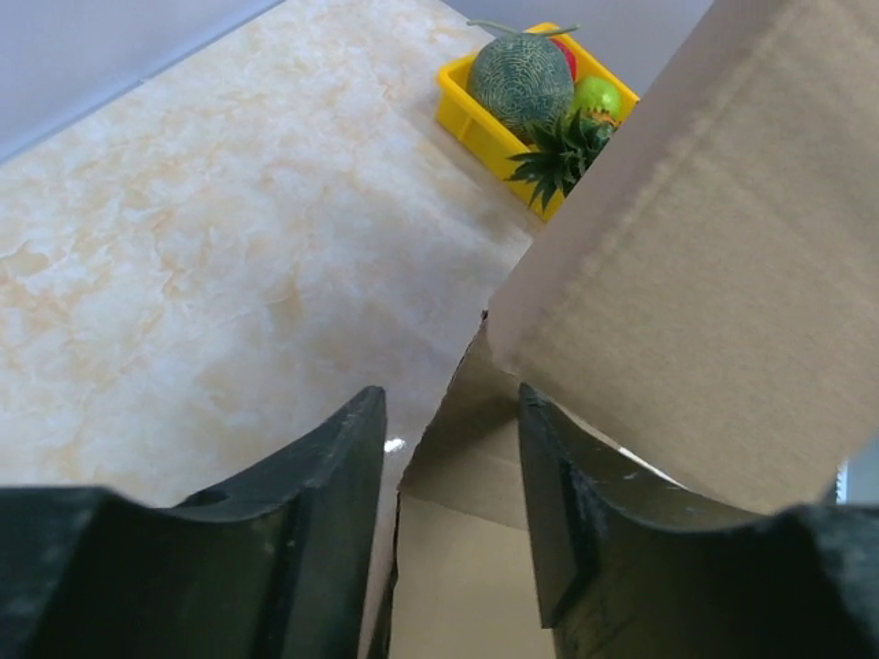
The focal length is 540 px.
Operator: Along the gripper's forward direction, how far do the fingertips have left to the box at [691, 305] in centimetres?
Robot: 1.8 cm
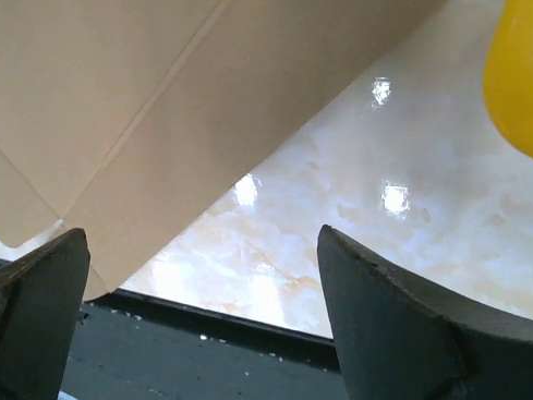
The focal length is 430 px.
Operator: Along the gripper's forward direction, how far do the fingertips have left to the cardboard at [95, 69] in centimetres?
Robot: 10.8 cm
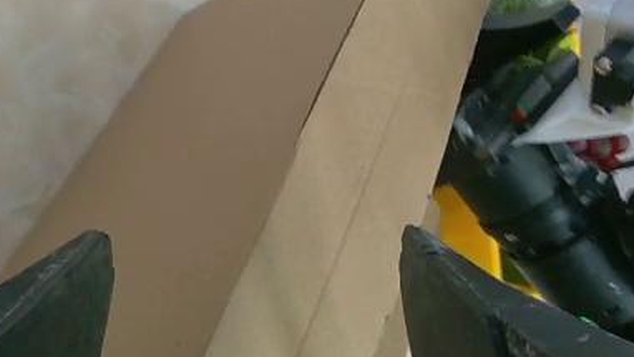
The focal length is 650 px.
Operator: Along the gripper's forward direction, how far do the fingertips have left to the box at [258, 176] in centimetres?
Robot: 4.6 cm
